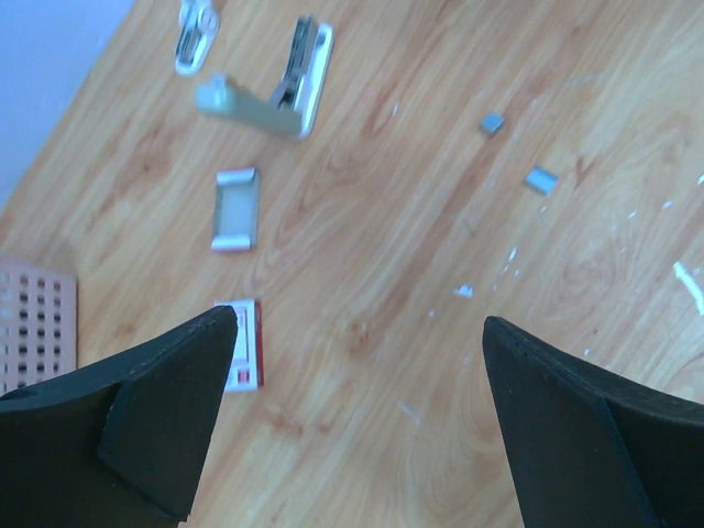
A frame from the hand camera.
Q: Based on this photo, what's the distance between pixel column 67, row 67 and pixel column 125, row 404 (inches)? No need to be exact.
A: 21 in
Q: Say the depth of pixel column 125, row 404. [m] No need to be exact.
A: 0.08 m
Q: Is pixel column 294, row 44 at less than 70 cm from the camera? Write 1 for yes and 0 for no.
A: 1
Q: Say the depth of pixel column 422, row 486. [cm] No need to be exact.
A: 29 cm
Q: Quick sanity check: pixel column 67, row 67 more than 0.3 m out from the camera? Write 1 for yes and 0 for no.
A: 1
